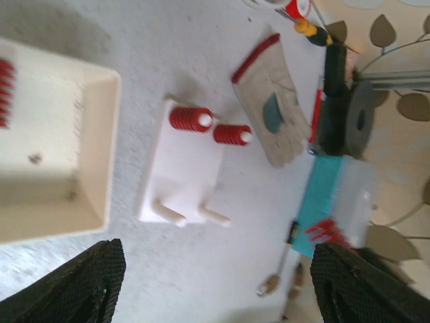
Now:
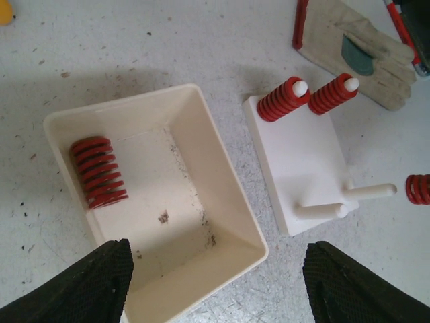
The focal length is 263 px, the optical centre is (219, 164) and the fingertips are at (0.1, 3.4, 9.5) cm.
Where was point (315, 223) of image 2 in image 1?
[162, 220]
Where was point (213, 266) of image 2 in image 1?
[57, 218]
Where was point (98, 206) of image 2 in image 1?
out of view
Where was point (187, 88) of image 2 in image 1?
[110, 73]
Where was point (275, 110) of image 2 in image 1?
[181, 123]
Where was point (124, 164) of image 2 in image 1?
[19, 96]
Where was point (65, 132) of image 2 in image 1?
out of view
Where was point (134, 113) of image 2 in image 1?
[53, 62]
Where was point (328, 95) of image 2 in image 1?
[228, 134]
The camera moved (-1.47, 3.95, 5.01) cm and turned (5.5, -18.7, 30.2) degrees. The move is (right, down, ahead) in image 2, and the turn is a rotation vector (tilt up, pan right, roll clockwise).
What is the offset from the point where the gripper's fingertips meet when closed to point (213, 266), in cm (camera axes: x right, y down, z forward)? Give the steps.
Same point in image 1: (57, 218)
Lens distortion: small, but the shift is too small to rely on once the turn is undone
Depth ≈ 21.0 cm
Right of the camera = (x − centre x) × depth / focal length = (213 − 219) × 21.0 / 263 = -0.5 cm
Down from the camera = (y − centre y) × depth / focal length = (266 − 164) × 21.0 / 263 = 8.1 cm
Offset = (right, down, depth) − fingertips = (-0.5, 8.1, 21.0) − (0.1, 3.4, 9.5) = (-0.6, 4.7, 11.5) cm
Is that point where the fingertips would close? no
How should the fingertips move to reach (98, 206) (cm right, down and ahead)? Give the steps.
Same point in image 1: out of view, so can't triangulate
Depth ≈ 19.8 cm
Right of the camera = (x − centre x) × depth / focal length = (98 − 219) × 19.8 / 263 = -9.1 cm
Down from the camera = (y − centre y) × depth / focal length = (206 − 164) × 19.8 / 263 = 3.2 cm
Offset = (right, down, depth) − fingertips = (-9.1, 3.2, 19.8) − (0.1, 3.4, 9.5) = (-9.2, -0.2, 10.3) cm
Is that point where the fingertips would close? no
